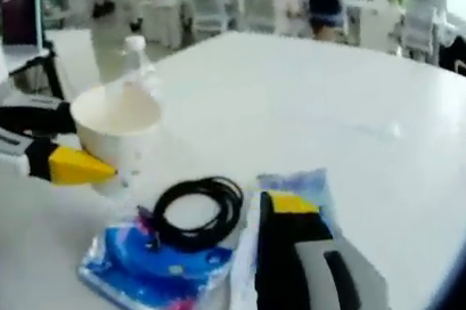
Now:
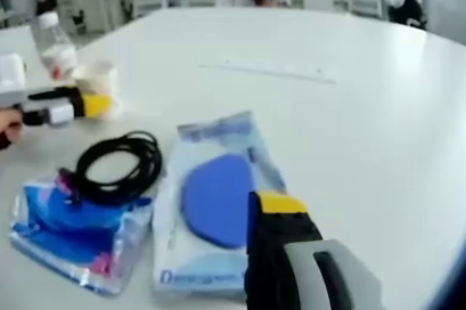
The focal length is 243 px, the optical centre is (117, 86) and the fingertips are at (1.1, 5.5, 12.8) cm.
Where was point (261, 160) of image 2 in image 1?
[329, 218]
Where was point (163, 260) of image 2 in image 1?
out of view
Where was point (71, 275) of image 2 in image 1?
out of view
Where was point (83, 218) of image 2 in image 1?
[162, 264]
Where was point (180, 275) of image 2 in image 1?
out of view
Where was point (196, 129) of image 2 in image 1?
[275, 180]
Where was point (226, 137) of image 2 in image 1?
[301, 192]
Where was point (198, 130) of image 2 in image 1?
[277, 182]
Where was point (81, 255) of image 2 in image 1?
[155, 299]
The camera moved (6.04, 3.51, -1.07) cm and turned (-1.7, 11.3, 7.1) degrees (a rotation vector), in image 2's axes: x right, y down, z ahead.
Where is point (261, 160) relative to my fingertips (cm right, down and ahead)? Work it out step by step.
In image 1: (329, 218)
Lens distortion: too large to triangulate
Depth by eye ≈ 21.8 cm
Right of the camera ≈ 15.5 cm
Down from the camera ≈ 7.9 cm
From the fingertips = (right, down, depth) - fingertips = (15.5, 7.9, 21.8) - (1.1, 5.5, 12.8) = (14.4, 2.4, 9.0) cm
If I closed now, would that point be between the fingertips? no
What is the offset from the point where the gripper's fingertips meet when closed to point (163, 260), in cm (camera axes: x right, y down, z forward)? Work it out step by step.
In image 1: out of view, so can't triangulate
Depth by eye ≈ 15.0 cm
Right of the camera ≈ 3.6 cm
Down from the camera ≈ 13.5 cm
From the fingertips = (right, down, depth) - fingertips = (3.6, 13.5, 15.0) - (1.1, 5.5, 12.8) = (2.5, 8.0, 2.2) cm
If I closed now, would that point be between the fingertips? no
